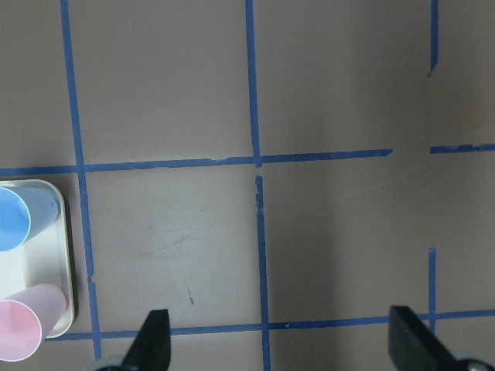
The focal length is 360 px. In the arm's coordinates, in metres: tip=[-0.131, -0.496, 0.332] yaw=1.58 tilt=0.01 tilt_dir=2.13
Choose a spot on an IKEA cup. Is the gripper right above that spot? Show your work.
IKEA cup: at (28, 209)
Where the gripper would land: (255, 204)
Gap right in the image ≈ -0.261 m
Gap up in the image ≈ 0.011 m
Image right, in the arm's axes = (cos(yaw), sin(yaw)) = (cos(1.58), sin(1.58)) = (-0.009, 1.000)
Image up, in the arm's axes = (-sin(yaw), cos(yaw)) = (-1.000, -0.009)
Move = gap right × image right + gap up × image up = -0.261 × (-0.009, 1.000) + 0.011 × (-1.000, -0.009) = (-0.009, -0.261) m
Target = tip + move = (-0.131, -0.496) + (-0.009, -0.261) = (-0.140, -0.757) m
Distance to move = √((-0.009)² + (-0.261)²) = 0.261 m
Lined up (within 0.02 m)? 0.261 ≥ 0.02, so no
